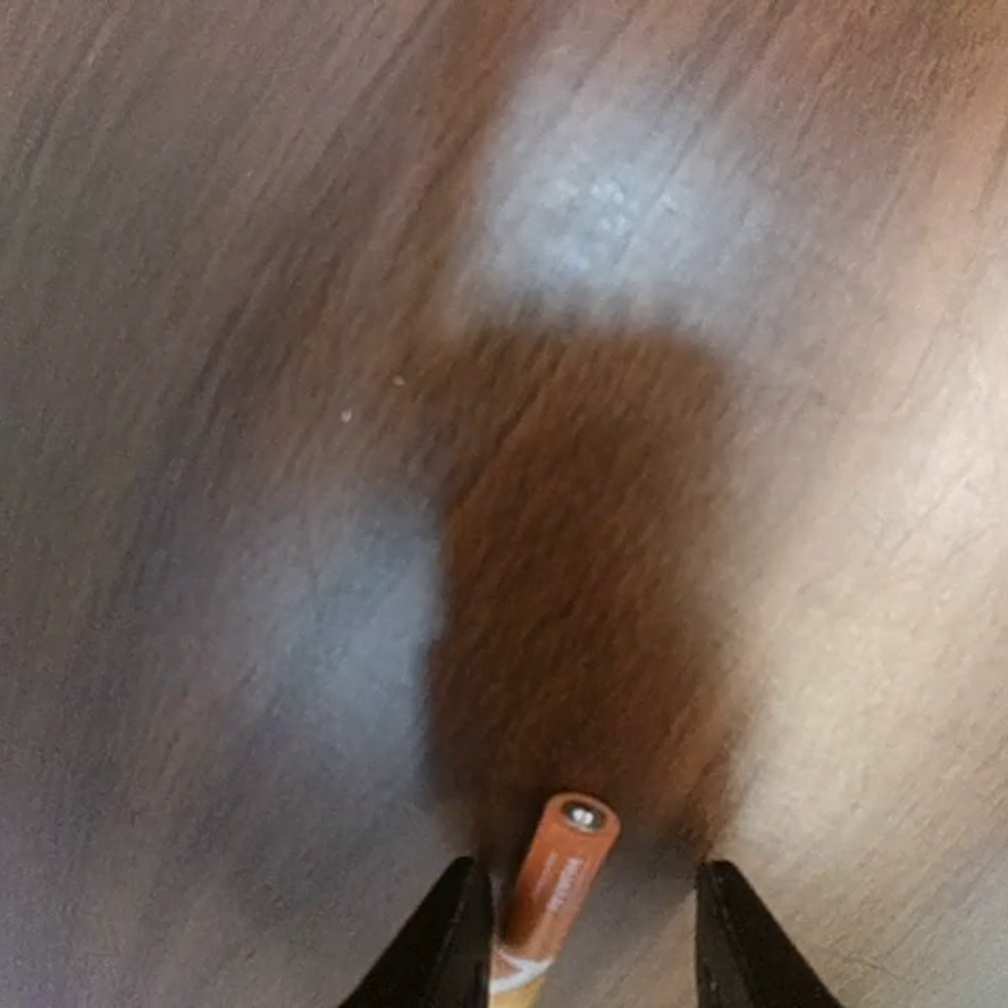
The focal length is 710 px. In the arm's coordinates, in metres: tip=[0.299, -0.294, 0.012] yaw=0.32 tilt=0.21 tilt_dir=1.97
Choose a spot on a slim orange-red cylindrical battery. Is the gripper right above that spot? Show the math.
Slim orange-red cylindrical battery: pixel (578, 828)
Spot straight below the gripper: (592, 892)
Error right in the picture ≈ -0.002 m
Error up in the picture ≈ 0.012 m
Picture right, in the arm's axes = (cos(yaw), sin(yaw)) = (cos(0.32), sin(0.32)) = (0.949, 0.315)
Picture up, in the arm's axes = (-sin(yaw), cos(yaw)) = (-0.315, 0.949)
Move = error right × picture right + error up × picture up = -0.002 × (0.949, 0.315) + 0.012 × (-0.315, 0.949) = (-0.006, 0.011) m
Target = tip + move = (0.299, -0.294) + (-0.006, 0.011) = (0.293, -0.283) m
Length of the move = √((-0.006)² + 0.011²) = 0.013 m
Lined up (within 0.02 m)? 0.013 < 0.02, so yes
